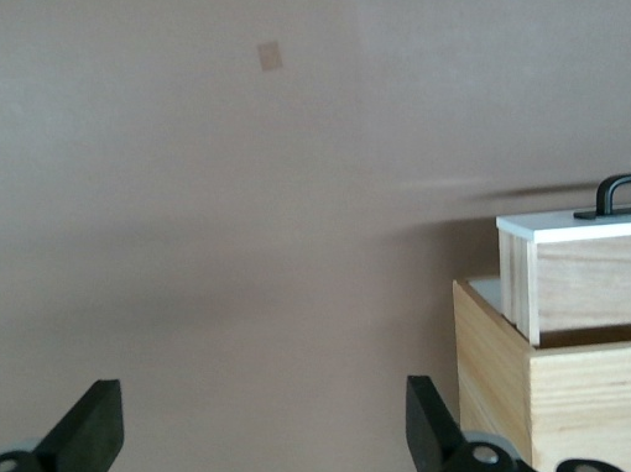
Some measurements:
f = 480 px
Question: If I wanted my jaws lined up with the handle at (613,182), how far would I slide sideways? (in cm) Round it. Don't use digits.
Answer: Right by twenty-seven centimetres.

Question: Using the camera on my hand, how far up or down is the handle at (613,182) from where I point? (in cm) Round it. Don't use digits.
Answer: Up by six centimetres.

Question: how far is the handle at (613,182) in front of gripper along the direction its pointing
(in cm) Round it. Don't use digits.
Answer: Twenty-three centimetres.

